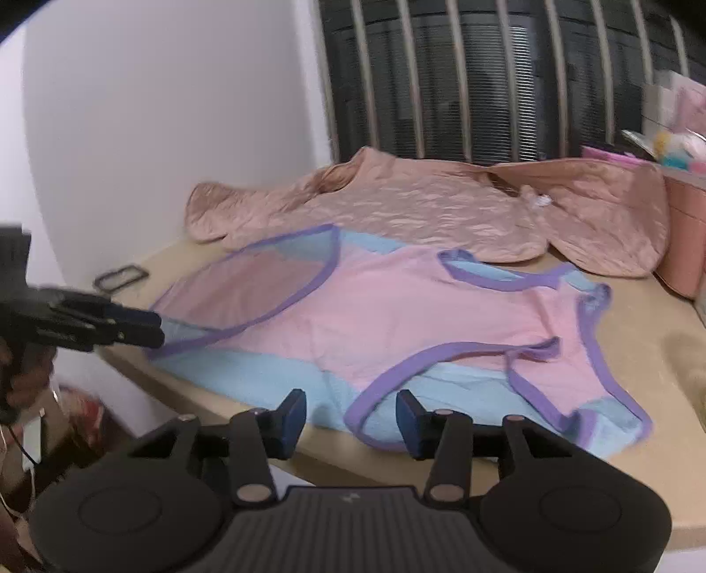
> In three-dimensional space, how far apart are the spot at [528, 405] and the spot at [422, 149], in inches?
32.8
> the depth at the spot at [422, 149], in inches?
32.1
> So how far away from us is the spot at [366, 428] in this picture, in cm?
18.6
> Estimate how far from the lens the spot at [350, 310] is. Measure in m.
0.296
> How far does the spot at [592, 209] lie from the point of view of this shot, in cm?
44.4
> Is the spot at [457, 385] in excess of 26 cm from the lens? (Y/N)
N
